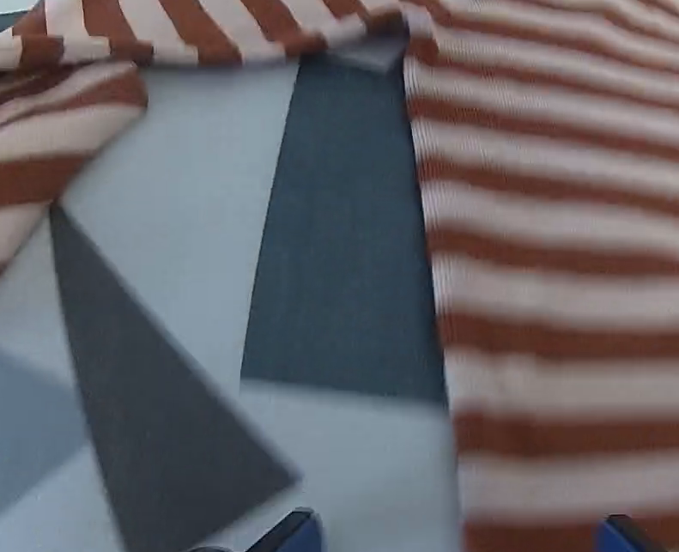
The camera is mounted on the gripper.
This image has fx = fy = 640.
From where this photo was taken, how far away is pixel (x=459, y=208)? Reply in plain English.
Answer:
I'd estimate 22.1 cm.
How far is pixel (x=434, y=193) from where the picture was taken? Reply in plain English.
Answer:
The depth is 22.4 cm.
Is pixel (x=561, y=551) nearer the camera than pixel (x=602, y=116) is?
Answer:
yes
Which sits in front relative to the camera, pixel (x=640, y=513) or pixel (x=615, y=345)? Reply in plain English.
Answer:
Pixel (x=640, y=513), I think.
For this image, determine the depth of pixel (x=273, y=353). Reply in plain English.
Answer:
It's about 18.9 cm away.
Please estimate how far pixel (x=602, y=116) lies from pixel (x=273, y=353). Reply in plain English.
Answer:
The distance is about 17.7 cm.
